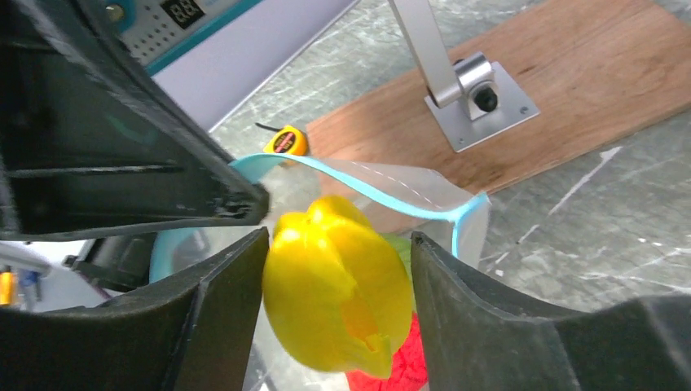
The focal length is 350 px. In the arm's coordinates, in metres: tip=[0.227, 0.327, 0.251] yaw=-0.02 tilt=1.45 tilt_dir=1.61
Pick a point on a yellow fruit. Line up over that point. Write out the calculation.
Yellow fruit: at (336, 283)
Where the gripper would land: (338, 238)
Gap right in the image ≈ 0.008 m
Gap up in the image ≈ -0.025 m
Image right, in the arm's axes = (cos(yaw), sin(yaw)) = (cos(-0.02), sin(-0.02)) = (1.000, -0.020)
Image up, in the arm's axes = (-sin(yaw), cos(yaw)) = (0.020, 1.000)
Move = gap right * image right + gap up * image up = 0.008 * (1.000, -0.020) + (-0.025) * (0.020, 1.000) = (0.007, -0.025) m
Target = tip + move = (0.227, 0.327) + (0.007, -0.025) = (0.234, 0.302) m
Distance to move = sqrt(0.007^2 + (-0.025)^2) = 0.026 m
Lined up to begin with (within 0.02 m)? 0.026 >= 0.02, so no
